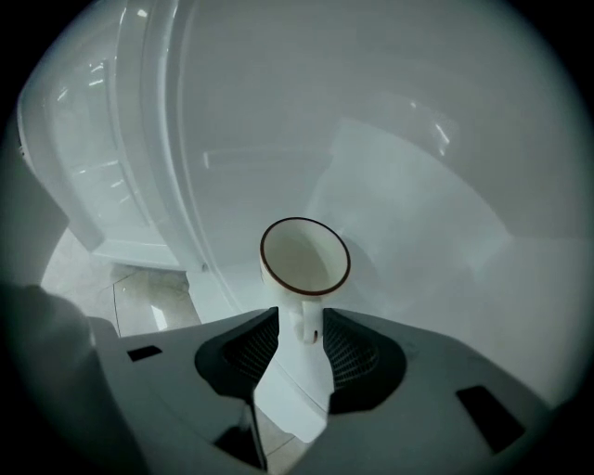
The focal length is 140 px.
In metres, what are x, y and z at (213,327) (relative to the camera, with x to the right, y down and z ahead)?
(-0.046, 0.046, 0.060)

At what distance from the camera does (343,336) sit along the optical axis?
0.227 feet

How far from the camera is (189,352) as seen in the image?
38 millimetres

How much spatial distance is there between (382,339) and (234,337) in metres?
0.071

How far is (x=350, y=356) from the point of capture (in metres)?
0.062

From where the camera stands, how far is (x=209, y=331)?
5.5 cm

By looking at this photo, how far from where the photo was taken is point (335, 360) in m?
0.073

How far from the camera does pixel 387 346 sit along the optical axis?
0.050 m

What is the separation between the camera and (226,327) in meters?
0.062

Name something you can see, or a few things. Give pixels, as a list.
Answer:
- cup (305, 255)

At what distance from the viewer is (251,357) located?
2.43 inches

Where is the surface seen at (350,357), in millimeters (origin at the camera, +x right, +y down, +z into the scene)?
(28, 66, 62)
